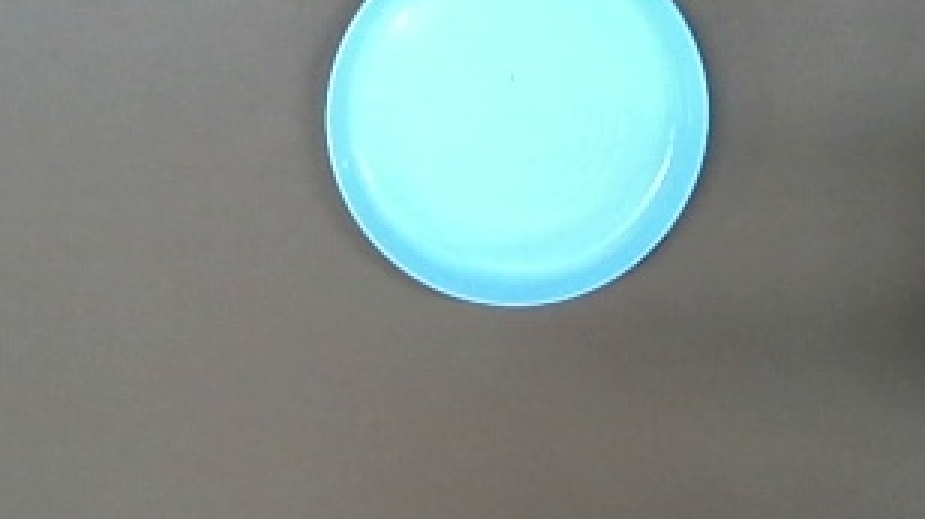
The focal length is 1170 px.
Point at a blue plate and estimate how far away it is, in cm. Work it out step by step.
Pixel: (518, 91)
Edge pixels: (328, 115), (707, 115)
Size in the image = 707 - 328 = 379 px
Physical size ≈ 18.5 cm
Depth = focal length × physical size / size in the image = 1170 × 18.5 / 379 = 57.1 cm
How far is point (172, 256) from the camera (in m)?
0.610
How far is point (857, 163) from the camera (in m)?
0.581
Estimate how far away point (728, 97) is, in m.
0.579
